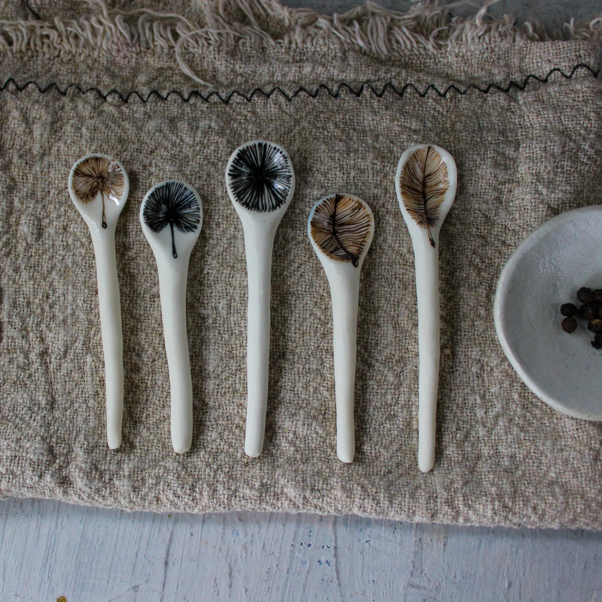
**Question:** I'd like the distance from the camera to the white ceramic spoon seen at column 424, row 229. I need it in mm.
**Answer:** 238 millimeters

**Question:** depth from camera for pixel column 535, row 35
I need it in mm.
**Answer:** 251 millimeters

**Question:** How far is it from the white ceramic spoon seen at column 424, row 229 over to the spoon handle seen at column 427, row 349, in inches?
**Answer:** 1.5 inches

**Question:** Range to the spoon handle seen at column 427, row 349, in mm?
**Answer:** 235 millimeters

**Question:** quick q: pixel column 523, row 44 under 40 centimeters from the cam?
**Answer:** yep

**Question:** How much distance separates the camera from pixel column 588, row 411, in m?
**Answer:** 0.227 meters

